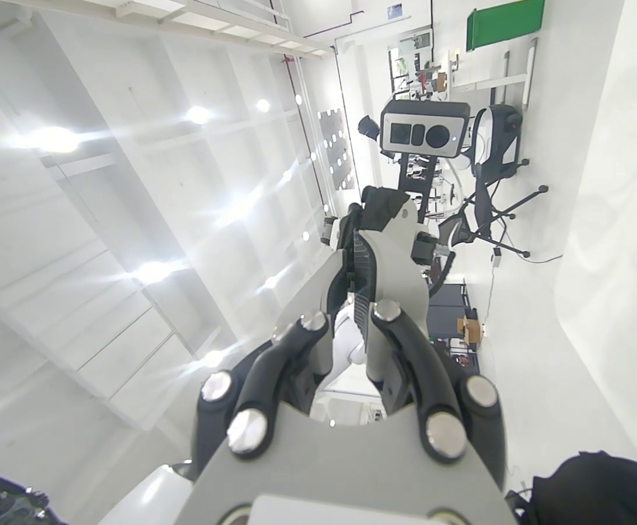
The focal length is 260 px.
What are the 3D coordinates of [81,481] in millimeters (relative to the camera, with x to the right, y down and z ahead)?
(-2476, 2317, 3227)

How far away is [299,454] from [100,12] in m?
4.75

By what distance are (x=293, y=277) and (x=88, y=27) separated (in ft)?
16.98

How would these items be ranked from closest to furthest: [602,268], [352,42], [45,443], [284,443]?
[284,443] → [602,268] → [45,443] → [352,42]

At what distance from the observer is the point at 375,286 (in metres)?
0.11

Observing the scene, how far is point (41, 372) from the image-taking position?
9.990ft

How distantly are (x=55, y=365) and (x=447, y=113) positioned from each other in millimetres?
4151

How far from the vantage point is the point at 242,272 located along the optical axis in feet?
17.00

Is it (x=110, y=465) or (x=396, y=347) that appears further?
(x=110, y=465)

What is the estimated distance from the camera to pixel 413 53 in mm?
5561

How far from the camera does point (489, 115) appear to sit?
1.91m

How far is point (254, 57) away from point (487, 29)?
5252mm

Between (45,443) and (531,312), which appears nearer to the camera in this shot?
(531,312)

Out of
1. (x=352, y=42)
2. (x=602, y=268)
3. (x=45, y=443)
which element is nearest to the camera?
(x=602, y=268)

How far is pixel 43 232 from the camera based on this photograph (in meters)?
2.87

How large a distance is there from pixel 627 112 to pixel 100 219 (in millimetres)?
4351

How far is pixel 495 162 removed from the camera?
6.570ft

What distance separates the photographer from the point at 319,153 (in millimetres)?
7144

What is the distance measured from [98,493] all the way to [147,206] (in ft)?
10.76

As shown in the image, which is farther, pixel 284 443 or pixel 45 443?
pixel 45 443

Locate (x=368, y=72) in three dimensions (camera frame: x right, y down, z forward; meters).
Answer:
(1.286, -4.739, 6.077)

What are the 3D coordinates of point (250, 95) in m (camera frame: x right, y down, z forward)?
(-1.333, -3.402, 5.289)

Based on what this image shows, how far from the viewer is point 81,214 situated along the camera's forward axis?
323.1cm
